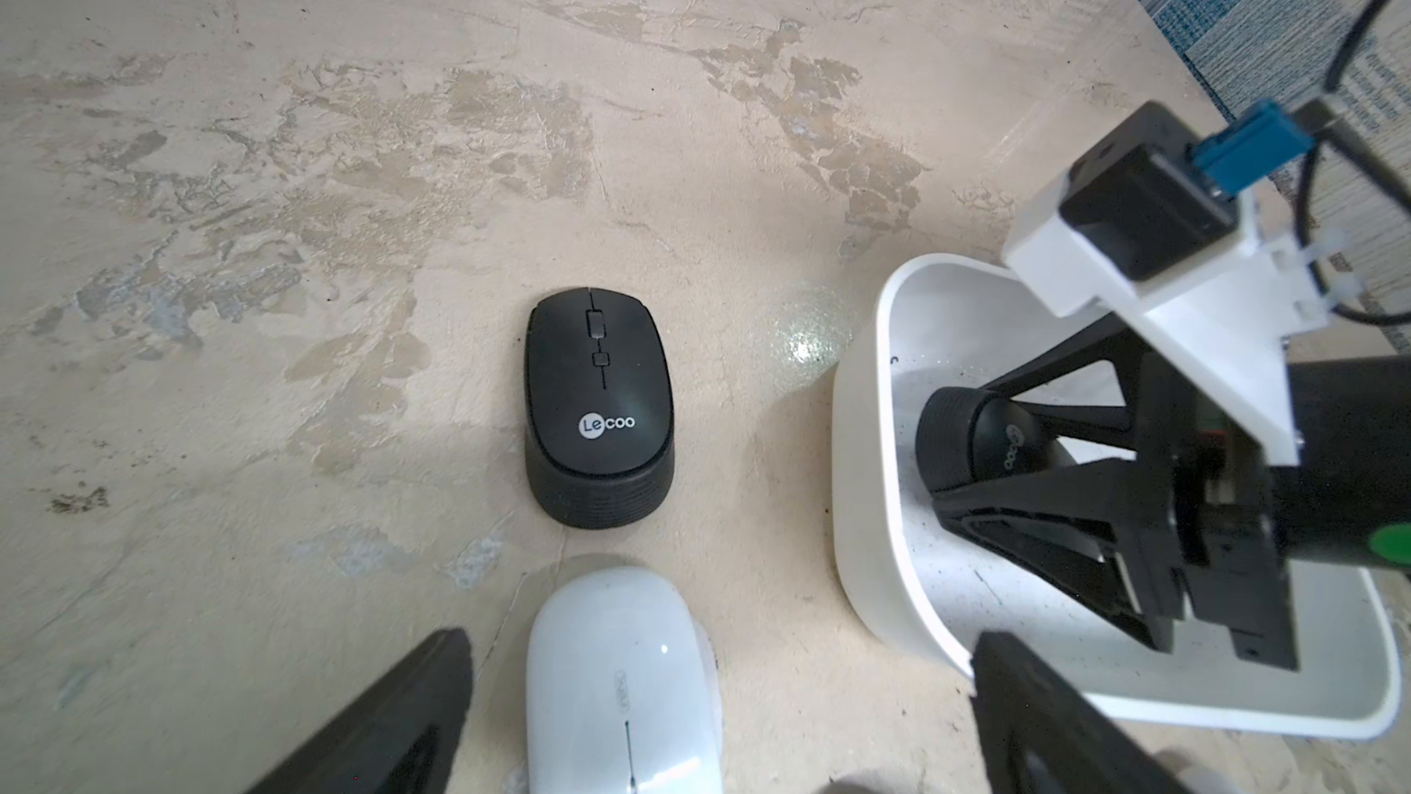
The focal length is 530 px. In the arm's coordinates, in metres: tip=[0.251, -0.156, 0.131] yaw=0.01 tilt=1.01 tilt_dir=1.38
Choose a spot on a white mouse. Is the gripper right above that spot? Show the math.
White mouse: pixel (624, 690)
Where the gripper would land: (650, 665)
Error right in the picture ≈ -0.007 m
Error up in the picture ≈ -0.007 m
Picture right, in the arm's axes = (cos(yaw), sin(yaw)) = (cos(0.01), sin(0.01)) = (1.000, 0.010)
Picture up, in the arm's axes = (-sin(yaw), cos(yaw)) = (-0.010, 1.000)
Move = error right · picture right + error up · picture up = -0.007 · (1.000, 0.010) + (-0.007) · (-0.010, 1.000) = (-0.007, -0.007) m
Goal = tip + move = (0.251, -0.156) + (-0.007, -0.007) = (0.244, -0.163) m
Distance to move = √((-0.007)² + (-0.007)²) = 0.010 m
Lined up (within 0.02 m)? 0.010 < 0.02, so yes
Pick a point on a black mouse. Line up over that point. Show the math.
Black mouse: pixel (598, 386)
Where the gripper would land: (650, 665)
Error right in the picture ≈ -0.026 m
Error up in the picture ≈ 0.087 m
Picture right, in the arm's axes = (cos(yaw), sin(yaw)) = (cos(0.01), sin(0.01)) = (1.000, 0.010)
Picture up, in the arm's axes = (-sin(yaw), cos(yaw)) = (-0.010, 1.000)
Move = error right · picture right + error up · picture up = -0.026 · (1.000, 0.010) + 0.087 · (-0.010, 1.000) = (-0.027, 0.087) m
Goal = tip + move = (0.251, -0.156) + (-0.027, 0.087) = (0.224, -0.069) m
Distance to move = √((-0.027)² + 0.087²) = 0.091 m
Lined up to begin with (within 0.02 m)? 0.091 ≥ 0.02, so no
